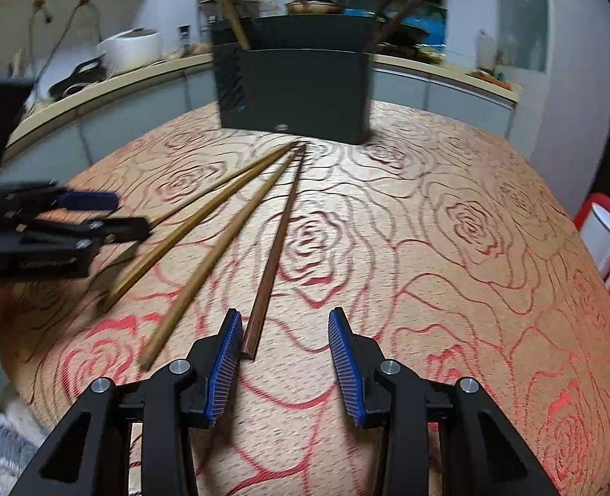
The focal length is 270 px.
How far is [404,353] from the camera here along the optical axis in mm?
118

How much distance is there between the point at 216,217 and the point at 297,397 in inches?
5.42

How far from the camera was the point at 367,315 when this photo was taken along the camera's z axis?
0.134 metres

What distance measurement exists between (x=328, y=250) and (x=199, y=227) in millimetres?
92

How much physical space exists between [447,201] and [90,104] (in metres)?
0.810

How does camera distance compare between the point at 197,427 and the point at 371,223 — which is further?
the point at 371,223

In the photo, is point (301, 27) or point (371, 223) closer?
point (371, 223)

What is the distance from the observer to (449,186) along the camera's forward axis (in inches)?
9.50

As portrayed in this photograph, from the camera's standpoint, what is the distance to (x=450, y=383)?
10.4 centimetres

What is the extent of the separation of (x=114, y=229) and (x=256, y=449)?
14.5 centimetres

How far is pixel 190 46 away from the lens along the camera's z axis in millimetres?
982

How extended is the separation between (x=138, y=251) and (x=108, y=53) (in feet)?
3.894

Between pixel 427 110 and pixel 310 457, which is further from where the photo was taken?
pixel 427 110

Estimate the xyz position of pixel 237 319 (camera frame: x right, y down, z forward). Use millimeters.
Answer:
(-29, 31, 113)

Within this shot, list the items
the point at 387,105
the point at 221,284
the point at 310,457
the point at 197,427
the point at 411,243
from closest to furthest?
the point at 197,427, the point at 310,457, the point at 221,284, the point at 411,243, the point at 387,105

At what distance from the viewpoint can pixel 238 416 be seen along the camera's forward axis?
0.307 feet

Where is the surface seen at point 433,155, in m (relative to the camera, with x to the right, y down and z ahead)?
(0.163, -0.116, 0.300)

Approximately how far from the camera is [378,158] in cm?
27.7

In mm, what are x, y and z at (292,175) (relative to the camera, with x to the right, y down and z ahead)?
(-11, -66, 240)

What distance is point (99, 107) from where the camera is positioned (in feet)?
1.647

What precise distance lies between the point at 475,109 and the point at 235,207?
1.105 meters

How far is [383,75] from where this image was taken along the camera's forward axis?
90.2 cm

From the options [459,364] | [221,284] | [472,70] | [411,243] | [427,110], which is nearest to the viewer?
[459,364]
